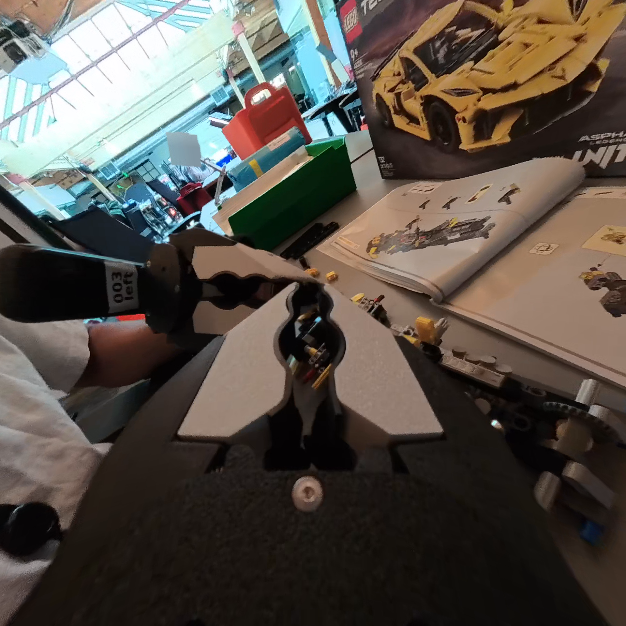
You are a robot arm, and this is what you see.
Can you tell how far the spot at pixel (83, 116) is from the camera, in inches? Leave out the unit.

180.3

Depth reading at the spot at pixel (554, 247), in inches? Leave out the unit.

8.8

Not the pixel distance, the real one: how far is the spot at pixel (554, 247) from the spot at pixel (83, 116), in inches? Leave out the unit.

272.9

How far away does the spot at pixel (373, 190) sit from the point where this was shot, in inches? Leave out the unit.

20.6

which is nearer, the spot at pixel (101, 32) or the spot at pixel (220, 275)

spot at pixel (220, 275)

